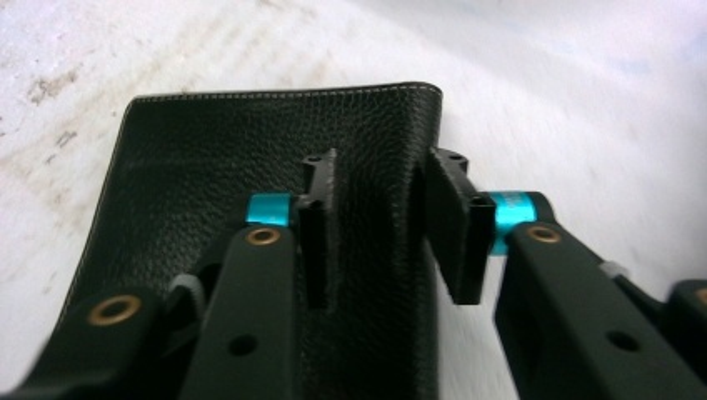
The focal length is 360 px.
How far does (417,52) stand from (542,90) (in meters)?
0.049

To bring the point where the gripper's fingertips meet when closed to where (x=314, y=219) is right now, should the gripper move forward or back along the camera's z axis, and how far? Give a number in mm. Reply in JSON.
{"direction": "back", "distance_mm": 33}

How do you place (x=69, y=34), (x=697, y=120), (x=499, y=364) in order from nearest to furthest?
(x=499, y=364)
(x=697, y=120)
(x=69, y=34)

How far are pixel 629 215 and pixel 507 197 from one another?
2.41 inches

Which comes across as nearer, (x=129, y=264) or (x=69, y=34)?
(x=129, y=264)

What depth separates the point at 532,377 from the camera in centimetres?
6.2

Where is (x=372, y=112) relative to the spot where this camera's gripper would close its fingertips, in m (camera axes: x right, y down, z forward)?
(-0.002, -0.035, 0.006)

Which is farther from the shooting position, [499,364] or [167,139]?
[167,139]

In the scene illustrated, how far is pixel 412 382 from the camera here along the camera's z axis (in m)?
0.090

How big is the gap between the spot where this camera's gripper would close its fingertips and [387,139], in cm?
2.5

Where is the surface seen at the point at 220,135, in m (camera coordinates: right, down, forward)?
(-0.045, -0.022, 0.124)

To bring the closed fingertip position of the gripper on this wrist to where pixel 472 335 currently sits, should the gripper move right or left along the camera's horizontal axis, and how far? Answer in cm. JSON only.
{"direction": "right", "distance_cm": 2.6}

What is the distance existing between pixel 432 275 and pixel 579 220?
5.4 cm

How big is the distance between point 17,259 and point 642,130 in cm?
22.4

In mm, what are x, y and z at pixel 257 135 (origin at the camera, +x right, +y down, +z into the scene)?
(-32, -21, 122)

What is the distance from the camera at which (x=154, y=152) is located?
125 millimetres

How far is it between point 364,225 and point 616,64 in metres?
0.115

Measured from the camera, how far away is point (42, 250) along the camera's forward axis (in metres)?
0.129

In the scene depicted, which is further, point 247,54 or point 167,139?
point 247,54

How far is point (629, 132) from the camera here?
4.89 inches

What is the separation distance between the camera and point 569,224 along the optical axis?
0.378ft

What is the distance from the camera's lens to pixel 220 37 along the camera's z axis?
0.157 m

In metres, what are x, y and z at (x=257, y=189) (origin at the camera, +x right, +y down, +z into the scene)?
(-0.030, -0.003, 0.114)

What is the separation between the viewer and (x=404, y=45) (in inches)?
5.76

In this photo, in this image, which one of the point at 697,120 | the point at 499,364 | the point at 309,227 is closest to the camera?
the point at 309,227

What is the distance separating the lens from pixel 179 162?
0.400 feet
